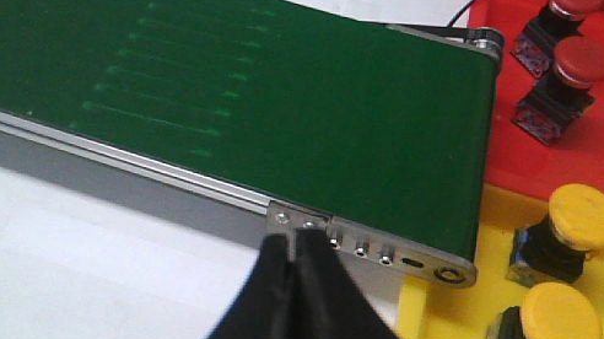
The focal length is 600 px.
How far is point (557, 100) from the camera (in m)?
0.41
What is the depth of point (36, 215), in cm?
37.8
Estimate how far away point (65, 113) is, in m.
0.34
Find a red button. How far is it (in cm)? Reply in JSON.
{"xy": [583, 62], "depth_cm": 39.0}
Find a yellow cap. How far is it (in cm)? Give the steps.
Pixel: (561, 324)
Opposite edges: (522, 323), (600, 323)
Size in the image = 600 - 522 = 78 px
Physical size ≈ 3.7 cm
Depth = focal length × physical size / size in the image = 600 × 3.7 / 78 = 28.5 cm
